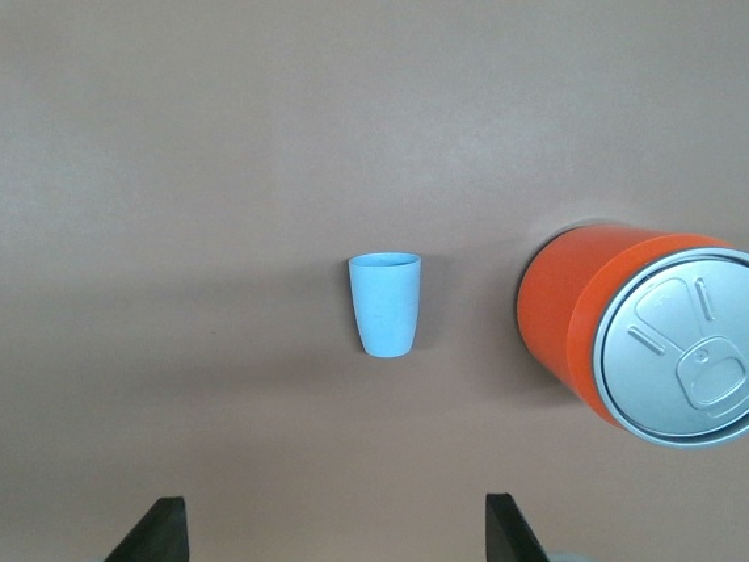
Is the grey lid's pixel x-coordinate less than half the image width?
no
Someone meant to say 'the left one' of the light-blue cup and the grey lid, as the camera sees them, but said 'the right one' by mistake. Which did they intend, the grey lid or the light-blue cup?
the light-blue cup
